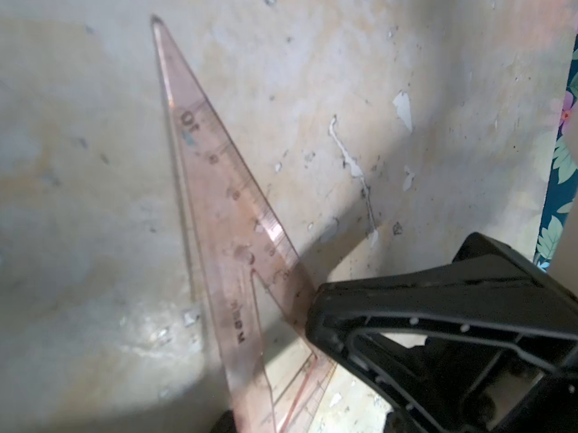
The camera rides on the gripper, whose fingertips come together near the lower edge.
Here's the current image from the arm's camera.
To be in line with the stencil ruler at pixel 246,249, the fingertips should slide 2.1 cm left.
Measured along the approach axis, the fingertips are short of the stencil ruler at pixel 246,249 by 1.6 cm.
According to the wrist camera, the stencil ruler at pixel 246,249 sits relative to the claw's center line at 4.9 cm up.
